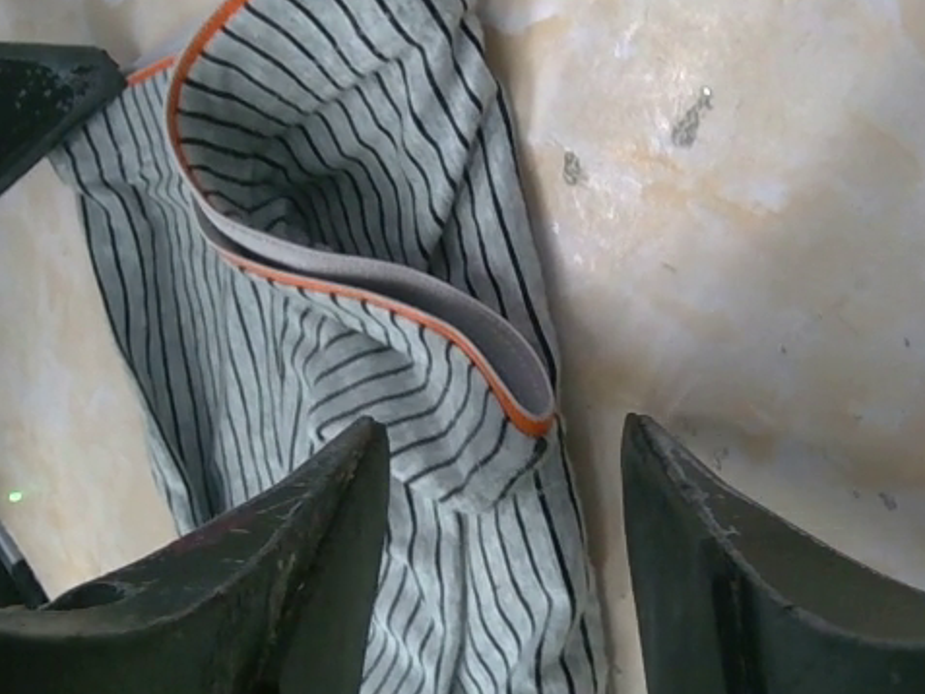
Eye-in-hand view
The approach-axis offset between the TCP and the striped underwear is 2.3 inches.
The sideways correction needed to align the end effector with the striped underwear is 1.8 inches to the left.
